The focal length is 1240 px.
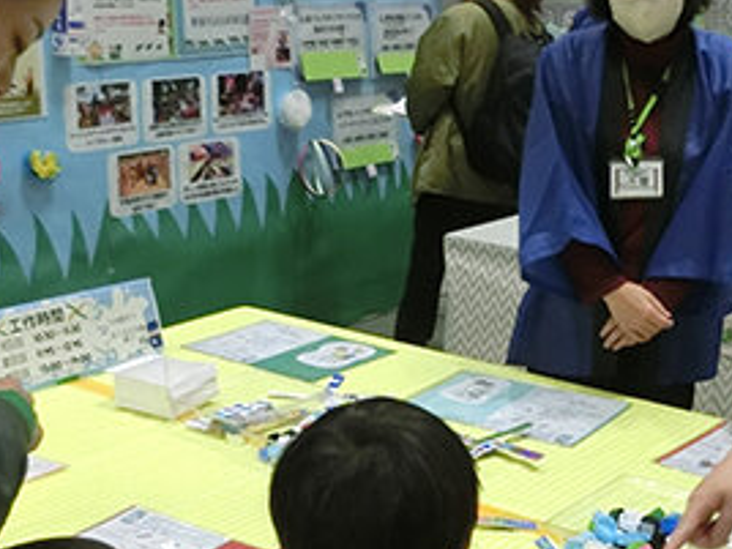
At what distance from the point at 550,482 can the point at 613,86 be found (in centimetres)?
81

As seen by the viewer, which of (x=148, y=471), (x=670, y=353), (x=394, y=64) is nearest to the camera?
(x=148, y=471)

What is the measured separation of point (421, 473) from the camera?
1.02 meters

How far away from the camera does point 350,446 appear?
3.42 feet

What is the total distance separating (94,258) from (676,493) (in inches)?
95.7

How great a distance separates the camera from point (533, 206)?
2.32 m

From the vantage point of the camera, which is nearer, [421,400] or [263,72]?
[421,400]

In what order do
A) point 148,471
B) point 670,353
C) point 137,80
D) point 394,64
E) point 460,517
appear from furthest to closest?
point 394,64, point 137,80, point 670,353, point 148,471, point 460,517

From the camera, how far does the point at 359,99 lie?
4.71 metres

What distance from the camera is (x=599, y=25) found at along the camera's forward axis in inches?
89.3

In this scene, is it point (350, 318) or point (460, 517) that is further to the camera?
point (350, 318)

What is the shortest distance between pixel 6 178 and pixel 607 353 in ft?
6.35

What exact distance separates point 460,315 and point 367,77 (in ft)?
4.61

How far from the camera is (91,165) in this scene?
3.77 metres

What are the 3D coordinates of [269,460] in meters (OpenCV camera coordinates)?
(-0.15, 0.29, 1.94)

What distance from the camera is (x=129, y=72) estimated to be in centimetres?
383

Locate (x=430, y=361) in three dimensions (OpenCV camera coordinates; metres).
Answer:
(0.13, 0.17, 2.39)

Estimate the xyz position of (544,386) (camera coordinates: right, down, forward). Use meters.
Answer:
(0.33, 0.21, 2.26)

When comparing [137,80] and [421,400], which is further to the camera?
[137,80]

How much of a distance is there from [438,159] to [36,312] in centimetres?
203

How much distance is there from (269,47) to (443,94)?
0.65m

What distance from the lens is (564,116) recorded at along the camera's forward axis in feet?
7.50

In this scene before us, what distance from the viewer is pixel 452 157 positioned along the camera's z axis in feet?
13.4
